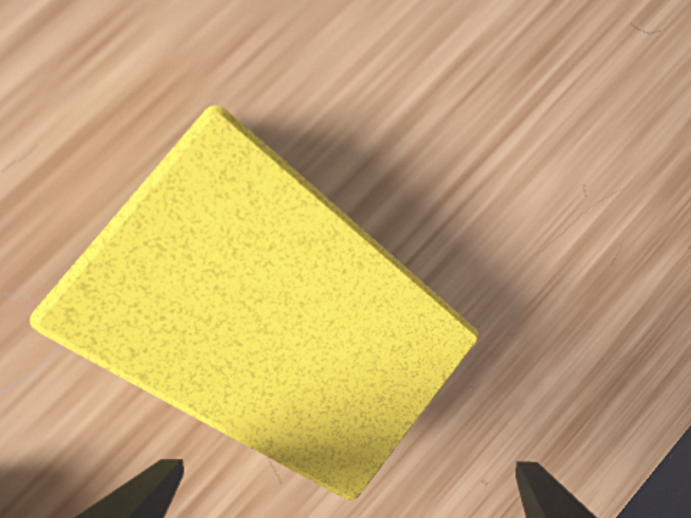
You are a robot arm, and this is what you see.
Input: Pick the nearer of the spot at pixel 540,357 and the spot at pixel 23,32.
Output: the spot at pixel 23,32
Input: Pick the nearer of the spot at pixel 605,223 and the spot at pixel 343,442.
Output: the spot at pixel 343,442
Input: Is the separation between the sponge at 259,310 and the camera under 28cm?
Output: yes
Input: How far from the spot at pixel 540,357 is the sponge at 259,310? Give it in cm.
Output: 12.7cm
Input: Tell me the distance from the camera to the spot at pixel 196,61. Give it in cm.
Output: 14.6cm
Input: Need depth of the spot at pixel 385,354 from the camera. Give it in cm.
Output: 13.9cm
